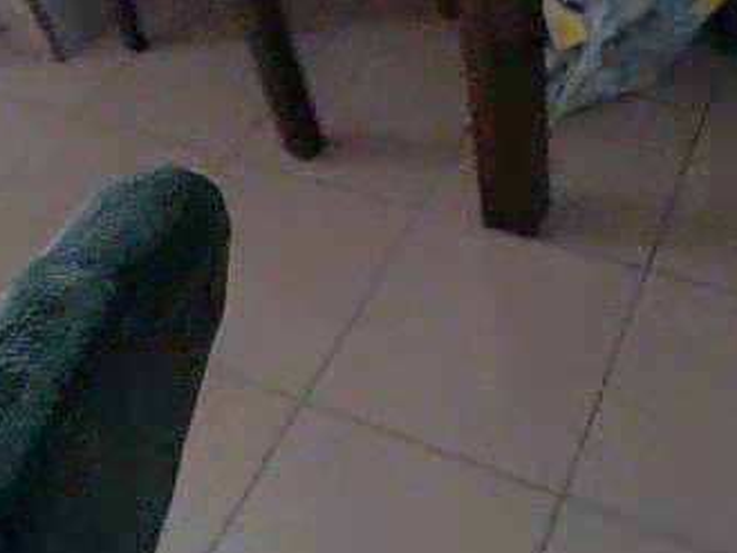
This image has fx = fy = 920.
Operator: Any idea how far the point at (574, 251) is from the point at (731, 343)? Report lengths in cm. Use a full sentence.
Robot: The distance from the point at (574, 251) to the point at (731, 343) is 19.5 cm.
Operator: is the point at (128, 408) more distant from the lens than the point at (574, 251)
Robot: No
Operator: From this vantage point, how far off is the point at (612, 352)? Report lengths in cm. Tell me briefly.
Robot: The depth of the point at (612, 352) is 92.3 cm.
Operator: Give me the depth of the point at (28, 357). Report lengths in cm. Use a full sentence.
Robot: The distance from the camera to the point at (28, 357) comes out to 7.0 cm.
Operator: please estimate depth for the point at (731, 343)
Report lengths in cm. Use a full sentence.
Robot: The camera sees the point at (731, 343) at a depth of 90.4 cm.
